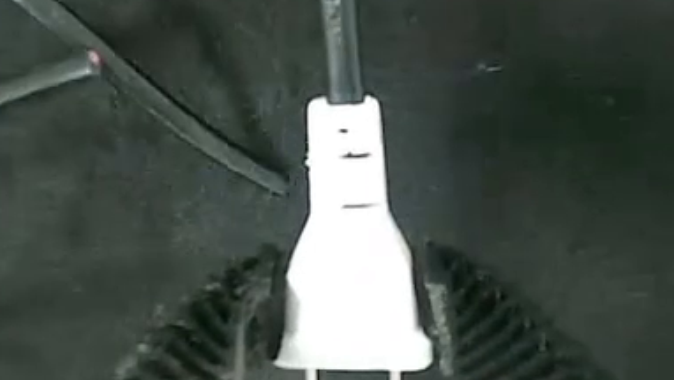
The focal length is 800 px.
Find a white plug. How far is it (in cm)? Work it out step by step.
Position in the image: (351, 290)
Edges: (353, 370), (365, 98)
Size in pixels = √((365 - 353)² + (370 - 98)²) = 272 px
Real size ≈ 4.3 cm
Distance from the camera = focal length × real size / size in pixels = 800 × 4.3 / 272 = 12.6 cm
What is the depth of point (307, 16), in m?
0.162
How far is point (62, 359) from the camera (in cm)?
17.9
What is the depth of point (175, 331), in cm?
10.6
